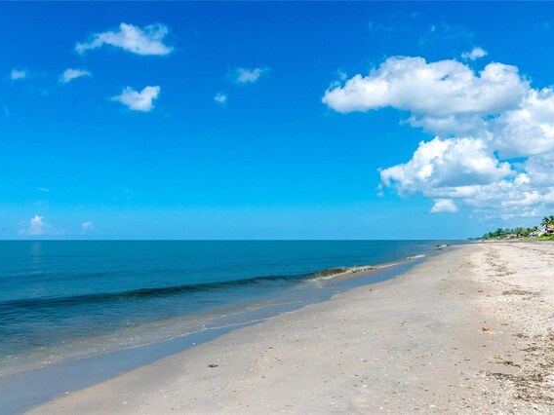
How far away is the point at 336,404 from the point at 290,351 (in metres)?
5.41

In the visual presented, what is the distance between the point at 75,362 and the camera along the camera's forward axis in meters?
15.4

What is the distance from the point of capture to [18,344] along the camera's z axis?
19462mm

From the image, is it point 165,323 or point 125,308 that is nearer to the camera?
point 165,323

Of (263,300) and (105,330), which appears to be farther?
(263,300)

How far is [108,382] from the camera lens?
12563mm

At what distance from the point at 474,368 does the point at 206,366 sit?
8330mm

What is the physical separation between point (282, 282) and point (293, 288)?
26.3ft

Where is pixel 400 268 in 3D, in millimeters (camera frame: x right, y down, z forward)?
(18964, 9412, 60308)

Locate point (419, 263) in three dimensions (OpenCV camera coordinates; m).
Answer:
(25.01, 9.86, 68.68)

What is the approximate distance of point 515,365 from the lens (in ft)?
34.8

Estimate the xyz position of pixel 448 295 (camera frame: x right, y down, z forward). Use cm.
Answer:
(1107, 573, 2540)

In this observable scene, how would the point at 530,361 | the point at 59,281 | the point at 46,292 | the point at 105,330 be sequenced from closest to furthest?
the point at 530,361
the point at 105,330
the point at 46,292
the point at 59,281

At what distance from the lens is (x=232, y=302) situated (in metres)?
32.9

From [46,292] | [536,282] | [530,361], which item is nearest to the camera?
[530,361]

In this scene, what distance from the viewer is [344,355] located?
42.7 feet

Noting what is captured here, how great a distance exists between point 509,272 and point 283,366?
3374 cm

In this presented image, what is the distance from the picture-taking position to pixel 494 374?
10.0m

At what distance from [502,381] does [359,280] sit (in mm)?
37236

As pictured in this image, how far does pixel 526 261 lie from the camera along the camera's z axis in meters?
47.9

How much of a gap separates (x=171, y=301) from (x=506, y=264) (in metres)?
39.8

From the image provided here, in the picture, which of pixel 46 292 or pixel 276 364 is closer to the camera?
pixel 276 364

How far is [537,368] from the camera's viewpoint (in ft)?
33.5
